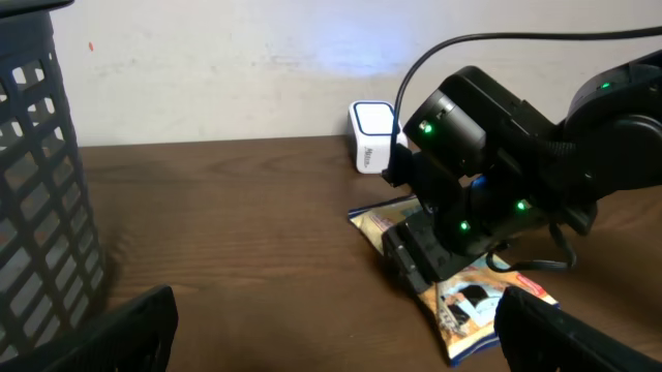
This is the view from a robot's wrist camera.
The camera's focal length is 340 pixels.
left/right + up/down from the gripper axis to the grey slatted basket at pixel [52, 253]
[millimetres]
left: 204 millimetres, down: 77 millimetres

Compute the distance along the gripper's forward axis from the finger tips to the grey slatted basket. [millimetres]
123 millimetres

